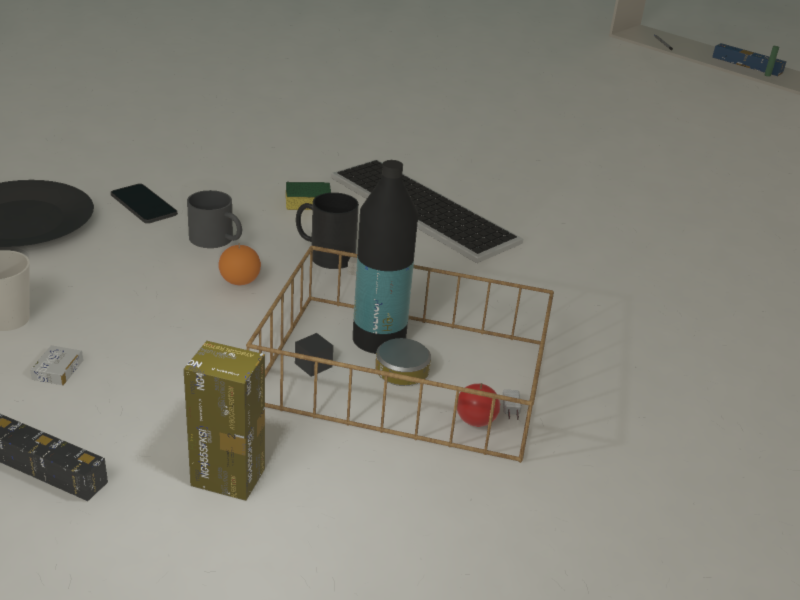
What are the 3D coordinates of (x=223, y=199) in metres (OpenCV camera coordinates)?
(-0.330, -0.188, 1.762)

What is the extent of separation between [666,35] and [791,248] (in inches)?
54.80

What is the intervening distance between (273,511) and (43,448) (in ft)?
1.00

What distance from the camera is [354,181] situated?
1.98m

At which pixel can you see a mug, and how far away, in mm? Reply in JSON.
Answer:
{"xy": [331, 227], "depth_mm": 1662}

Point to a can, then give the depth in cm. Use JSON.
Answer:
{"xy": [403, 360], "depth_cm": 143.3}

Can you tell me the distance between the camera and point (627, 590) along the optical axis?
3.732 ft

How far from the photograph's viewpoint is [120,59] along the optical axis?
8.292 feet

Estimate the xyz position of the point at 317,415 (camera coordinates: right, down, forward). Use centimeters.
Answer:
(-11.9, 16.6, 135.4)

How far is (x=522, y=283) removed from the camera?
5.633 feet

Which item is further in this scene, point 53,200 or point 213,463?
point 53,200

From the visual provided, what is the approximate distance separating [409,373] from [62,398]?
50.4cm

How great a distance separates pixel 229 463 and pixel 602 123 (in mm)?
1569

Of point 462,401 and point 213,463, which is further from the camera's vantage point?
point 462,401

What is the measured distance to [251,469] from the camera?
120.5 centimetres

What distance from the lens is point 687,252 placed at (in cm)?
186.4

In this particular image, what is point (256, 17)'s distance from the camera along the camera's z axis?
2.93 meters

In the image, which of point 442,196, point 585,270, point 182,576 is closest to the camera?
point 182,576

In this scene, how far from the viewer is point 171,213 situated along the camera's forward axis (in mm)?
1820
